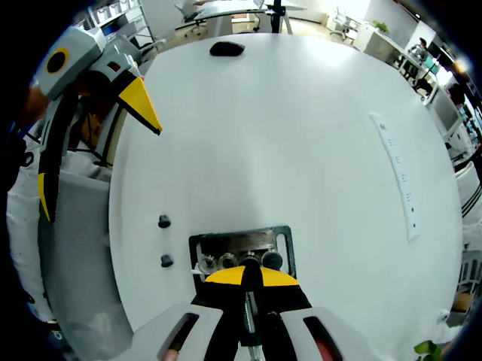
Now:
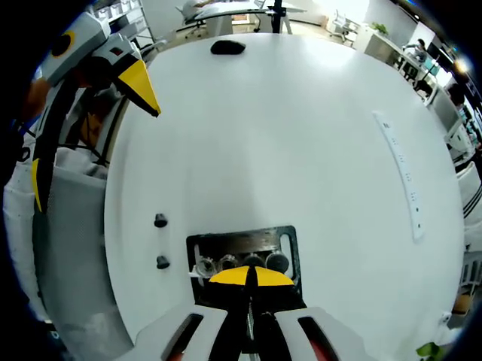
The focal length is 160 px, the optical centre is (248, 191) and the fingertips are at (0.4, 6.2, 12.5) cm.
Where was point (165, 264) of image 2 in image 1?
[168, 262]
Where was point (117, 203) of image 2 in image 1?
[120, 205]
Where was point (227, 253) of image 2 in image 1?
[227, 251]
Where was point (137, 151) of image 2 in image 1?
[139, 155]
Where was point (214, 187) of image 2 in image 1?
[214, 190]
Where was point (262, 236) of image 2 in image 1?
[259, 236]
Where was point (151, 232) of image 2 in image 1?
[155, 232]
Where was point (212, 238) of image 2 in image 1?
[213, 237]
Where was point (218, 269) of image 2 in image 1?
[219, 266]
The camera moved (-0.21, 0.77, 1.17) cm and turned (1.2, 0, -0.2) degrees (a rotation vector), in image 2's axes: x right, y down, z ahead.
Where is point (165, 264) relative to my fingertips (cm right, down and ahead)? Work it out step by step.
Match in image 1: (168, 262)
Lens distortion: too large to triangulate
Estimated depth ≈ 17.3 cm
Right of the camera ≈ -10.9 cm
Down from the camera ≈ 9.5 cm
Offset = (right, down, depth) - fingertips = (-10.9, 9.5, 17.3) - (0.4, 6.2, 12.5) = (-11.3, 3.3, 4.8) cm
Between the fingers? no
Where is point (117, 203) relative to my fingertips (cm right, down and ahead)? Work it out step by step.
Match in image 1: (120, 205)
Lens distortion: too large to triangulate
Estimated depth ≈ 20.3 cm
Right of the camera ≈ -22.3 cm
Down from the camera ≈ 2.0 cm
Offset = (right, down, depth) - fingertips = (-22.3, 2.0, 20.3) - (0.4, 6.2, 12.5) = (-22.7, -4.2, 7.8) cm
Between the fingers? no
